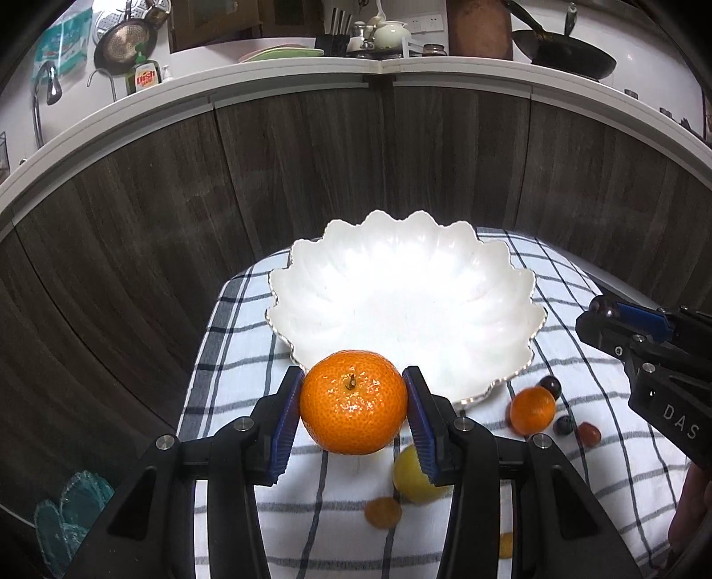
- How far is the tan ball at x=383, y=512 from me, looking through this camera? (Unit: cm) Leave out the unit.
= 14.7
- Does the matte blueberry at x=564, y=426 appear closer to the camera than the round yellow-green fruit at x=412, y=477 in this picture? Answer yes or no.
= no
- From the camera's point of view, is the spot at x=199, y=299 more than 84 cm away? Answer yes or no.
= no
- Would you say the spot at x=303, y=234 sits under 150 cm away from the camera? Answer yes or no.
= yes
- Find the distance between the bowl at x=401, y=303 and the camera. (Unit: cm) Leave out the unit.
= 32.4
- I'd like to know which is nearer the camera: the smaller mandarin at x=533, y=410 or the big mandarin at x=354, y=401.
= big mandarin
